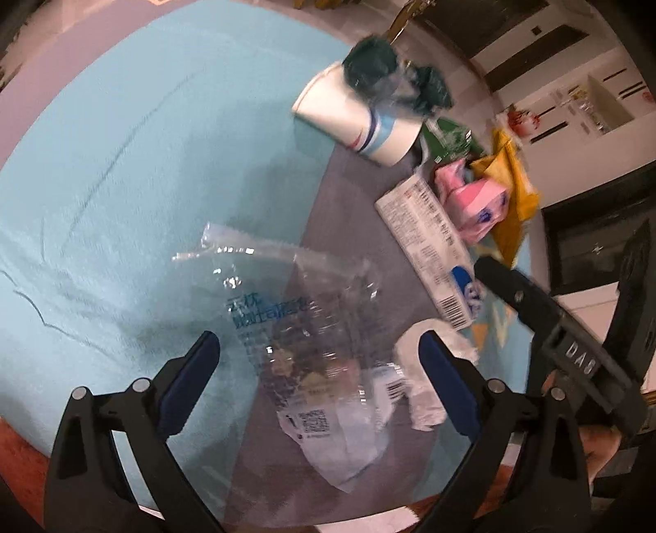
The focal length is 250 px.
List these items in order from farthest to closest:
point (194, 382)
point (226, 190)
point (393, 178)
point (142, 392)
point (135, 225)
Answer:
point (393, 178) > point (226, 190) > point (135, 225) > point (194, 382) > point (142, 392)

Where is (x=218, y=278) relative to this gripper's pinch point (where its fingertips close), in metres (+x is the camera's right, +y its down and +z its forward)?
(-0.051, -0.028, -0.008)

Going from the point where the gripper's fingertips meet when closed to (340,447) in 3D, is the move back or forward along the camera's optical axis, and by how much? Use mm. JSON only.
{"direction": "back", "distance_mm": 32}

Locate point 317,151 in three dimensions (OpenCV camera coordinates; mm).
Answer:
(-1, -82, 169)

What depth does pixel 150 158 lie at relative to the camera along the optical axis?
4.49 inches

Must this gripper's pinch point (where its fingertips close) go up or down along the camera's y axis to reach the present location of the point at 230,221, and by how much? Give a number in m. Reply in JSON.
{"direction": "up", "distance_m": 0.058}

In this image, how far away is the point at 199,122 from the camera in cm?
13.2

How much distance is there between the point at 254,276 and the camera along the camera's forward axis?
0.128 metres

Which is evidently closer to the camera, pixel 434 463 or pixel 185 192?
pixel 185 192

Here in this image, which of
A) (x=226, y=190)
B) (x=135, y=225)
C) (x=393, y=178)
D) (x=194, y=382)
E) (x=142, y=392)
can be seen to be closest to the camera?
(x=142, y=392)

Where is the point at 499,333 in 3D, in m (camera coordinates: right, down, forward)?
(0.221, 0.083, 0.241)

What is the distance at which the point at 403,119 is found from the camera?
0.487ft

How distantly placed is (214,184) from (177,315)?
7.5 cm

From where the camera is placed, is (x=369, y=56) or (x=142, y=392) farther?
(x=369, y=56)

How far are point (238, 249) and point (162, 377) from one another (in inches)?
3.05

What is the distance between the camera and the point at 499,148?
0.191 m

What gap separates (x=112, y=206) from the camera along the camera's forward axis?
10.0 centimetres

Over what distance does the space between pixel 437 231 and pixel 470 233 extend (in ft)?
0.162

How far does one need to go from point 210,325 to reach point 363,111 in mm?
159

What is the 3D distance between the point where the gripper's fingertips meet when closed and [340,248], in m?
0.056

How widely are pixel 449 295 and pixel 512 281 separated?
78 mm

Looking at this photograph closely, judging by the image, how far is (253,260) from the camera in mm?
130

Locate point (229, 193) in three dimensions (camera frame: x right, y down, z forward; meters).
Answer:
(-0.051, -0.041, 0.134)

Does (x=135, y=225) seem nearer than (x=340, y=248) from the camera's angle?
Yes

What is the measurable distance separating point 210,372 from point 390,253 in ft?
0.466

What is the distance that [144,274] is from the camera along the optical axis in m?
0.104

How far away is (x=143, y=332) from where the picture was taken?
0.098 m
